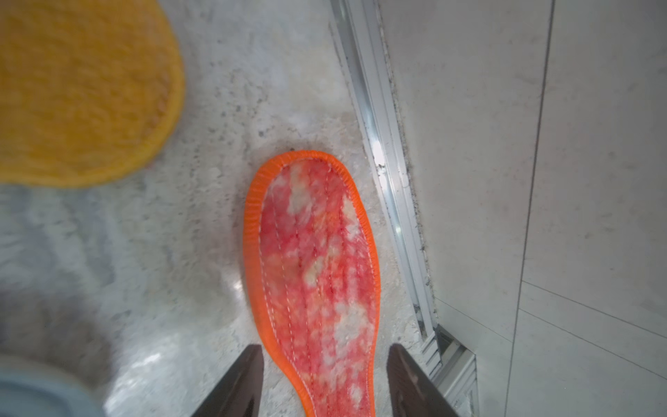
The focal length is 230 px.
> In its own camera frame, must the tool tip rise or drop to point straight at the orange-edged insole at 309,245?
Needs to go up.
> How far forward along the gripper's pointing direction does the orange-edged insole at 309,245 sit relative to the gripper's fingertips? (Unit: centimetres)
About 3.7 cm, forward only.
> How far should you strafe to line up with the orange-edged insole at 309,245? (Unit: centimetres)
Just about 0.8 cm to the left.
